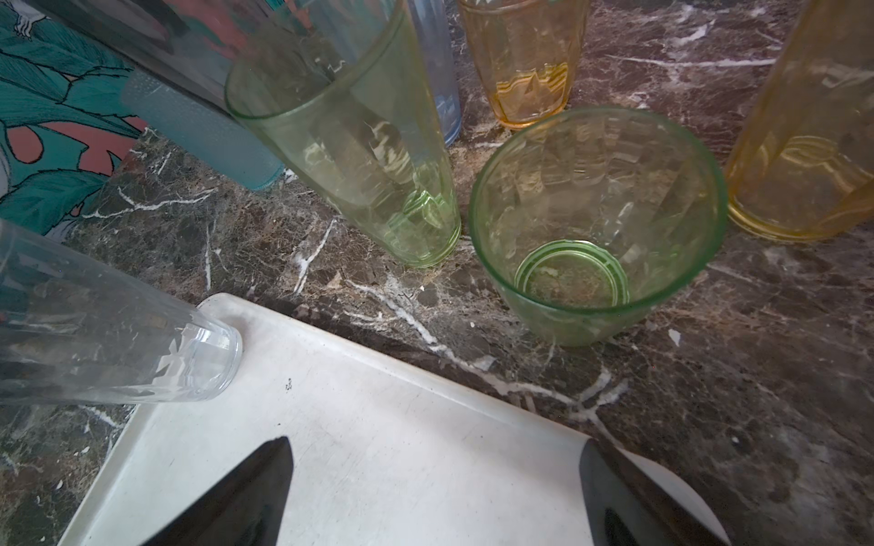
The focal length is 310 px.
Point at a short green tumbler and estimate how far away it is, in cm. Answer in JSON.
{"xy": [599, 201], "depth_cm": 15.9}
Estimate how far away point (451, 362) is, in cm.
19.8
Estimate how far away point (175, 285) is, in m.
0.323
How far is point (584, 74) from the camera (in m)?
0.251
